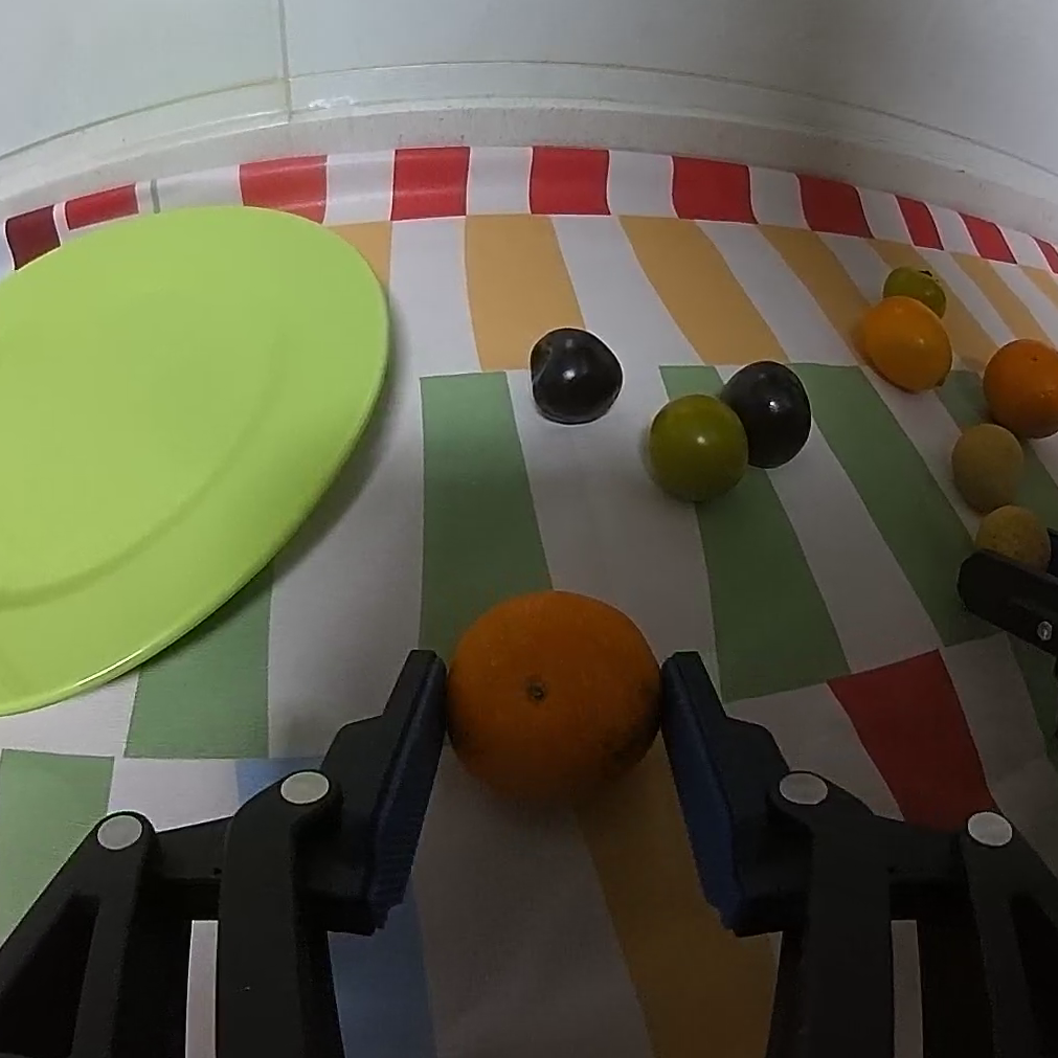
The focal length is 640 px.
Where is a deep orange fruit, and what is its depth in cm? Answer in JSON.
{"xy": [550, 674], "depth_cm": 10.6}
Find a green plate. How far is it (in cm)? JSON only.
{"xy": [127, 424], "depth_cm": 17.0}
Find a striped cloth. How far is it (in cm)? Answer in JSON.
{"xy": [550, 991], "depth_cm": 9.8}
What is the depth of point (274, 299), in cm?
19.9
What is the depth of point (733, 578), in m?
0.162
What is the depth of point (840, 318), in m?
0.245
